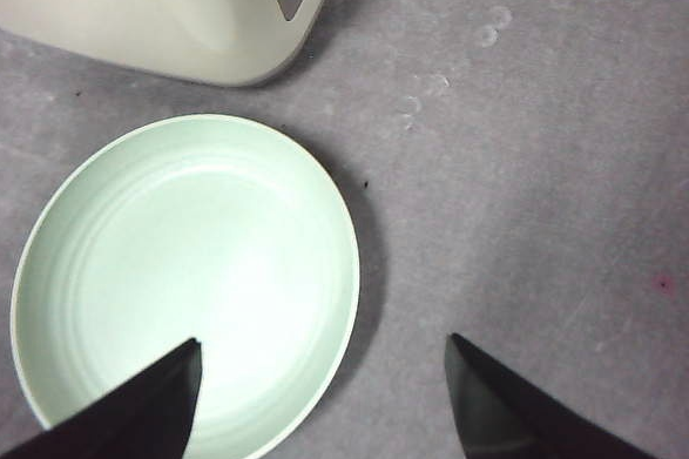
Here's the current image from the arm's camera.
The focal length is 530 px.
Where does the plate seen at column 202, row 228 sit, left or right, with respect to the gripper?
left
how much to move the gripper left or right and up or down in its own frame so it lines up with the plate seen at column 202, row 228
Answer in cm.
7.3 to the left, 4.5 down
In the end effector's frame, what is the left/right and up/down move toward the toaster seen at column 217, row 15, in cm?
5.3 to the left, 7.4 up
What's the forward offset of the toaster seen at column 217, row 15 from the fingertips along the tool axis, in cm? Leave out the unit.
18.1
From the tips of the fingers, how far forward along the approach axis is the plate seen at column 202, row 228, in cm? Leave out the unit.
19.3
